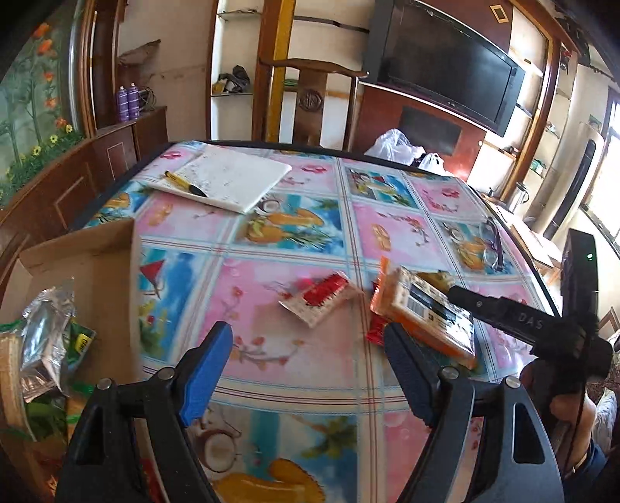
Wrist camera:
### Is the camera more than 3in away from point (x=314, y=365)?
Yes

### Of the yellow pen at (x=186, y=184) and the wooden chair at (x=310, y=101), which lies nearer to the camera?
yellow pen

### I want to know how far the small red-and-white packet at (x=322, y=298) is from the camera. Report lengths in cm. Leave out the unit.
19.9

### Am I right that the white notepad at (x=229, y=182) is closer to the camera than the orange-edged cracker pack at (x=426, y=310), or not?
No

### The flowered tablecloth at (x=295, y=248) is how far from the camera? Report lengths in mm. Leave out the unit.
266

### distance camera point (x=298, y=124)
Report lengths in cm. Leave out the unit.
89.3

